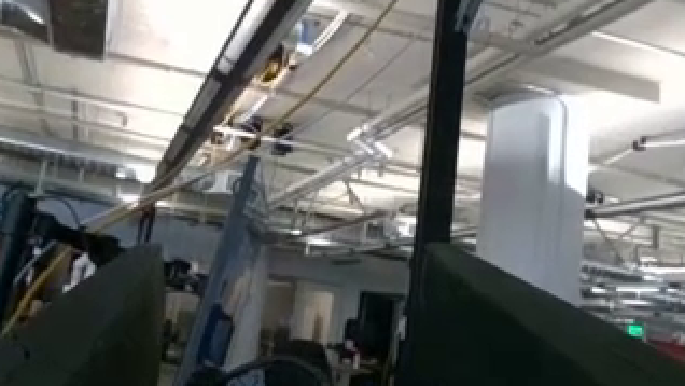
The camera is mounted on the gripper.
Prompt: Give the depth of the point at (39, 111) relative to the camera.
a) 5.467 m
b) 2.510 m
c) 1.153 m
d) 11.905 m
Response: a

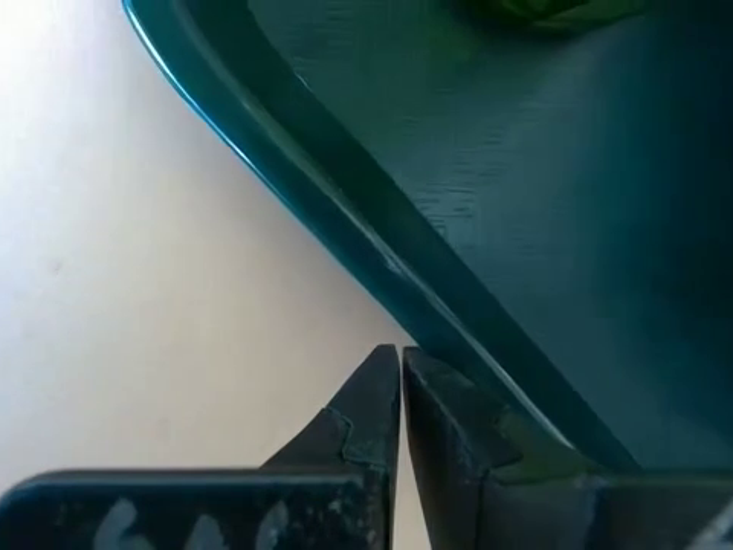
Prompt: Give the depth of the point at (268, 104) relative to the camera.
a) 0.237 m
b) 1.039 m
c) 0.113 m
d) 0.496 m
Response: c

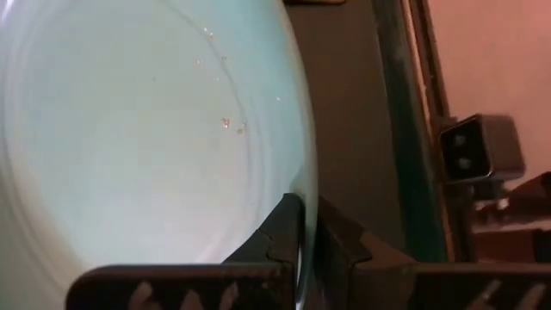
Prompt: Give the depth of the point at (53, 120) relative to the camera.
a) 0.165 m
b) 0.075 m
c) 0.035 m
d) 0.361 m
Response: a

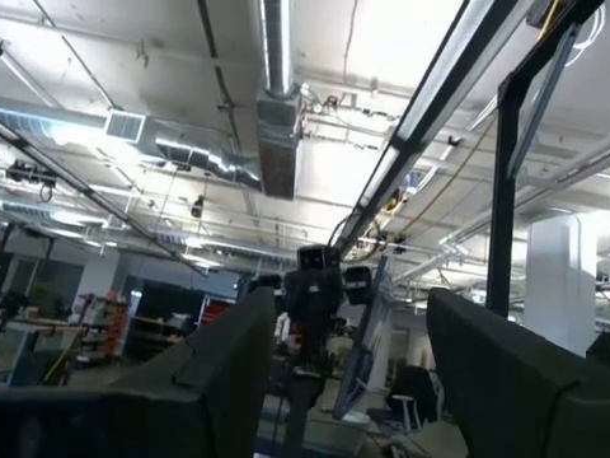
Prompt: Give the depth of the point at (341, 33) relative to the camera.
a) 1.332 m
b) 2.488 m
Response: b

